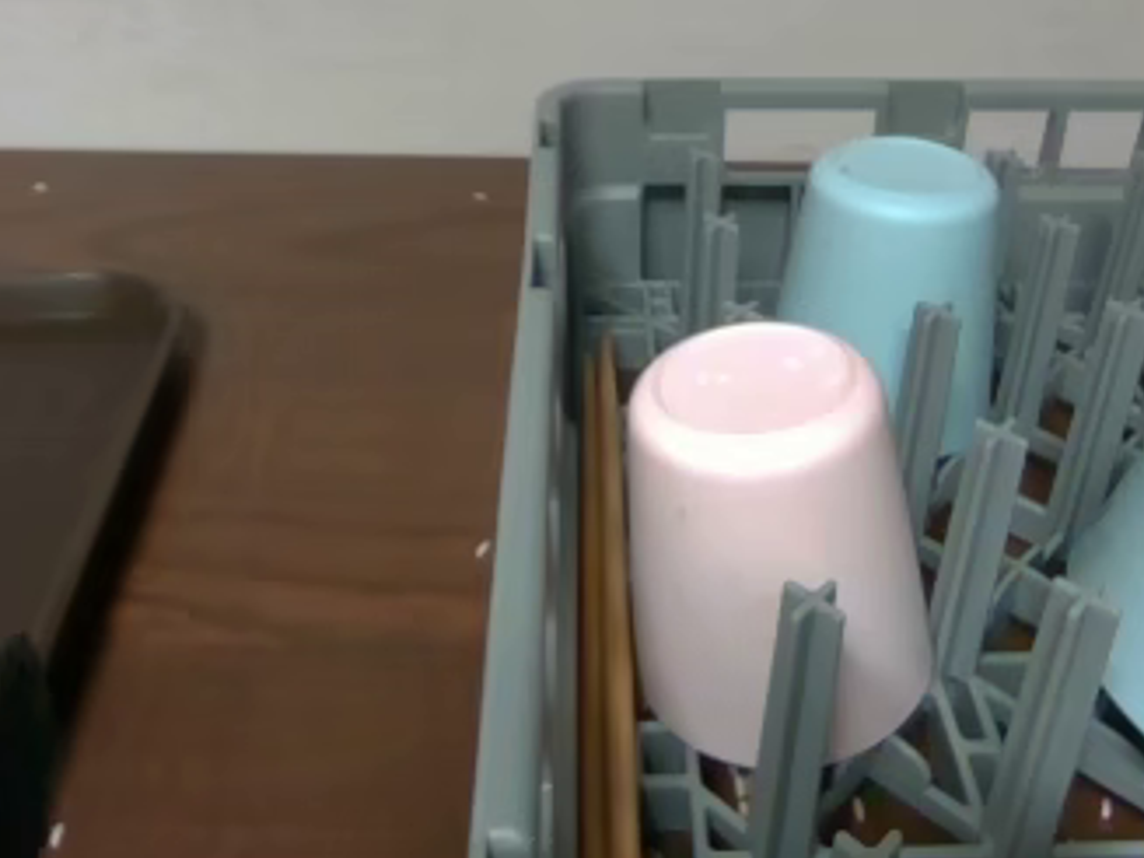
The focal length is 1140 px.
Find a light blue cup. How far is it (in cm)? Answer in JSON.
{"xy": [897, 211], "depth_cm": 32.5}
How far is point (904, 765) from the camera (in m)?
0.266
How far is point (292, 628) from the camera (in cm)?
32.9
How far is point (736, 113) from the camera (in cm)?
47.7
